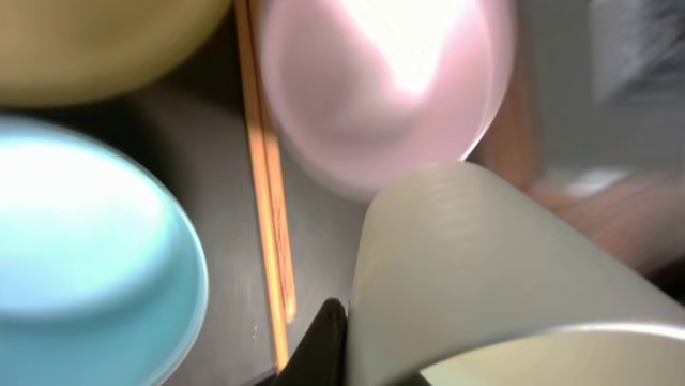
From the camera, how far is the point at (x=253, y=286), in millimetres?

Approx. 205 millimetres.

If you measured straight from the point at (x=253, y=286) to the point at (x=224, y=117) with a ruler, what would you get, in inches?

Approx. 4 inches.

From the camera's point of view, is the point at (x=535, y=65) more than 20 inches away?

No.

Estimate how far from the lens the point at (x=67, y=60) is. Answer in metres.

Approx. 0.15 metres.

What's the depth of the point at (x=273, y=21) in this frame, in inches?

Approx. 7 inches.

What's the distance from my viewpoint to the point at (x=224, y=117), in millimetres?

Approx. 180 millimetres.

